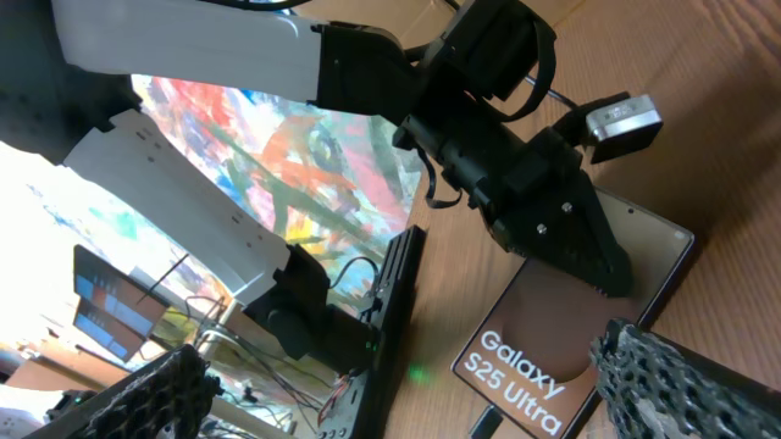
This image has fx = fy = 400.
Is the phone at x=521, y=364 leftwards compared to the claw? no
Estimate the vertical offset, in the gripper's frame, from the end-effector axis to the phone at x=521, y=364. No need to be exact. down: 12 centimeters
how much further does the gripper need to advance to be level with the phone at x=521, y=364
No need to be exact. approximately 12 centimeters
